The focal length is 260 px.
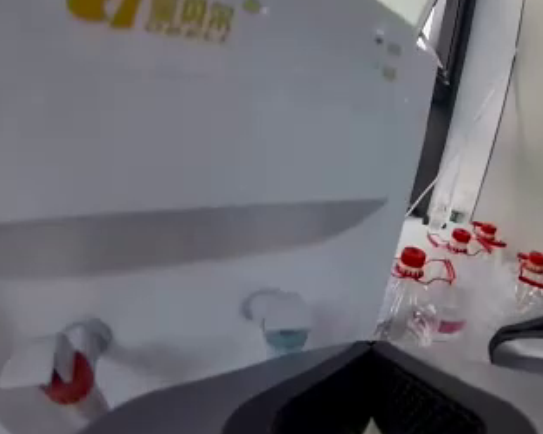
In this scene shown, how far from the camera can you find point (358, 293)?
18.0cm

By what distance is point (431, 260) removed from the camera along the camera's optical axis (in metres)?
0.59

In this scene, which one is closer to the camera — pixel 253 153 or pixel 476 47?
pixel 253 153

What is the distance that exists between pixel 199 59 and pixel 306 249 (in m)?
0.10

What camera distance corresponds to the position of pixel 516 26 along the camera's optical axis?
0.62m

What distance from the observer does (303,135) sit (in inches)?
4.43

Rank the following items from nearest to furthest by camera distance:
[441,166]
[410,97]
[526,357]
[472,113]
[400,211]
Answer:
[526,357] < [410,97] < [400,211] < [472,113] < [441,166]

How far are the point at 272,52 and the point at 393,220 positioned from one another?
4.91 inches

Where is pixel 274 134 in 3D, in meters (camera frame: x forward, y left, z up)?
(0.109, 0.000, 0.034)

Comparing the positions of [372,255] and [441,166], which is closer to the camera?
[372,255]

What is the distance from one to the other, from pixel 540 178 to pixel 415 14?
3.138 feet

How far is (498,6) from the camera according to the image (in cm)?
66.5

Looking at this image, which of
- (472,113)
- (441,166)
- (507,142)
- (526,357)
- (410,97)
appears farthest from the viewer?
(441,166)

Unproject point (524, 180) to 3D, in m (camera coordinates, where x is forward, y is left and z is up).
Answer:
(0.693, -0.965, 0.155)

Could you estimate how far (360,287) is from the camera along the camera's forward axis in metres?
0.18

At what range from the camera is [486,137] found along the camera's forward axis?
817mm

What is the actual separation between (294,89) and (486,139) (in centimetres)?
116.3

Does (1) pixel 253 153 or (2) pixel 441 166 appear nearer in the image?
(1) pixel 253 153

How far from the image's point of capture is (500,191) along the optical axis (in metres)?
0.79

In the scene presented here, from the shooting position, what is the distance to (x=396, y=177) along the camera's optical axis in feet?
0.47

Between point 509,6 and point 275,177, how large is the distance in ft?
4.62

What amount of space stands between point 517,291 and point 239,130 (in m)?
0.90

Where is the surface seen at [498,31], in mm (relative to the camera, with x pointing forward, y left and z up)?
(695, -896, 846)
